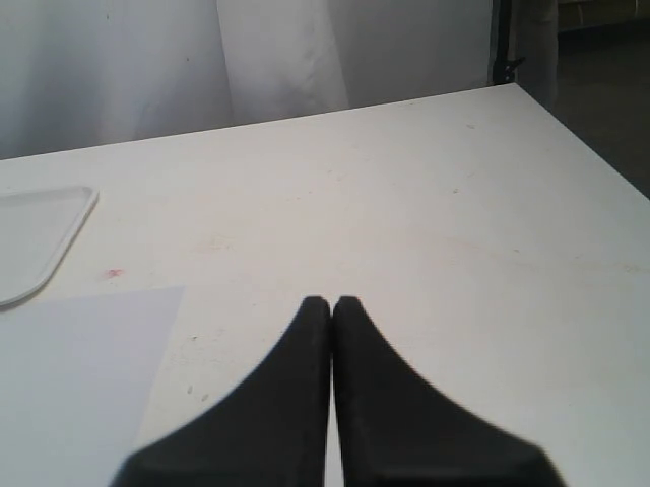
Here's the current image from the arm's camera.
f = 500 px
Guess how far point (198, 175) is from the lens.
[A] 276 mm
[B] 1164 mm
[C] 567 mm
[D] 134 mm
C
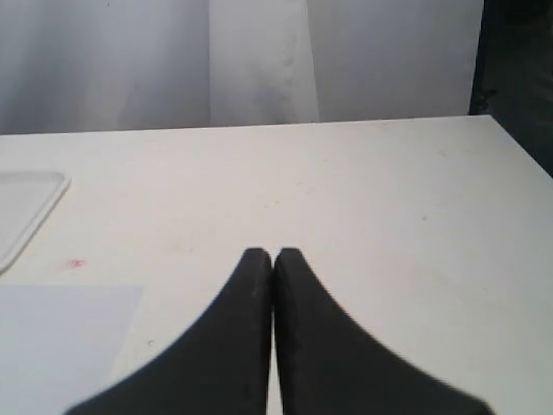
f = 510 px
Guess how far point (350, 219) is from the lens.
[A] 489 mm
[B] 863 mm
A
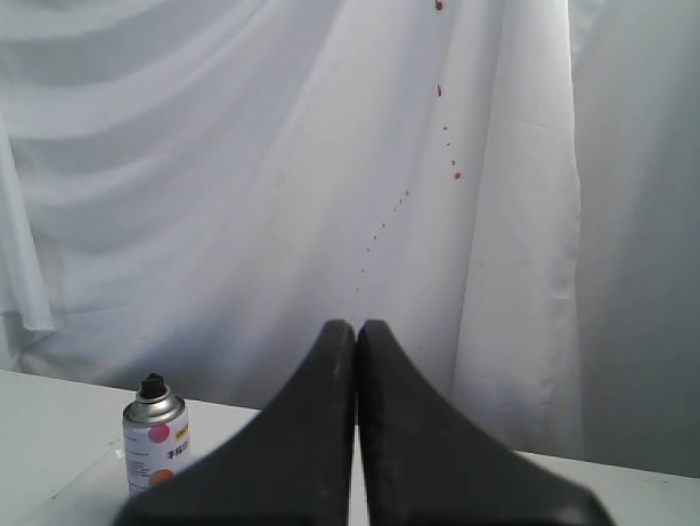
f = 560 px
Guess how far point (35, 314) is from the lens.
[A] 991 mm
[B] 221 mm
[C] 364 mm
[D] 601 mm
A
